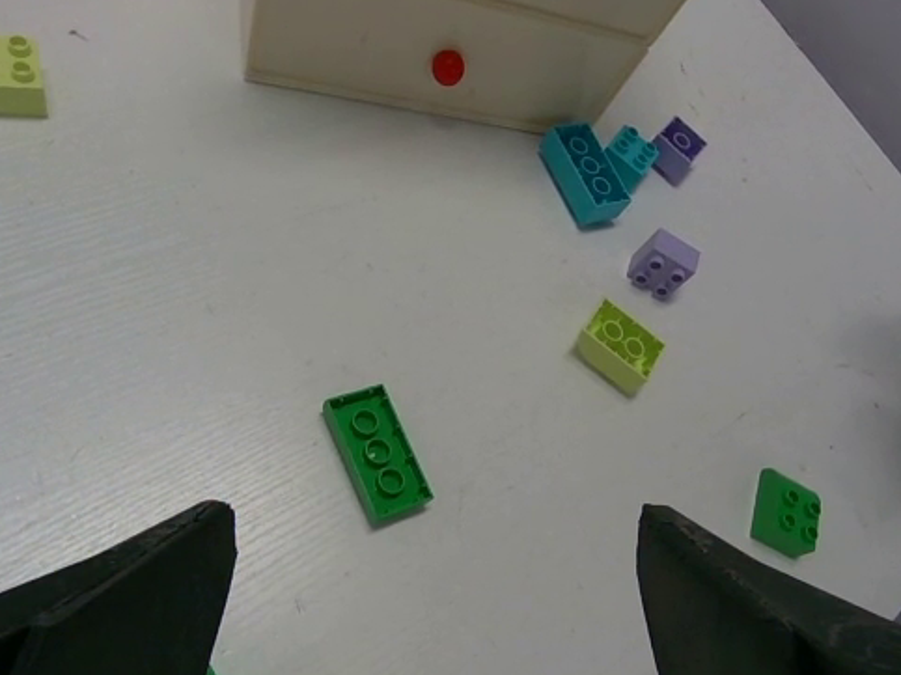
Question: Suppose the frame were flipped horizontally; would the lilac brick located at (665, 261) then be leftward of the dark green brick located at (362, 420)?
Answer: Yes

Question: Would pushing the lilac brick located at (665, 261) to the right, as seen from the camera, move it toward the dark green brick located at (362, 420)?
Answer: No

